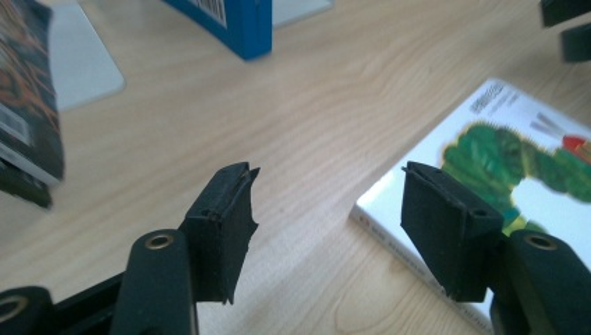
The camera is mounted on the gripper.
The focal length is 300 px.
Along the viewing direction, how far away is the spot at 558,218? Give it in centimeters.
Depth: 17.2 centimeters.
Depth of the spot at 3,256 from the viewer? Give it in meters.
Maybe 0.152 meters.
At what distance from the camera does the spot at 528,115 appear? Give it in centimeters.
I'd estimate 22.2 centimeters.
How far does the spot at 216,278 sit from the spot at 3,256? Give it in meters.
My estimate is 0.151 meters.
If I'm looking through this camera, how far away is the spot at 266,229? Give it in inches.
About 6.7 inches from the camera.
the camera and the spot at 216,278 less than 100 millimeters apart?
Yes.
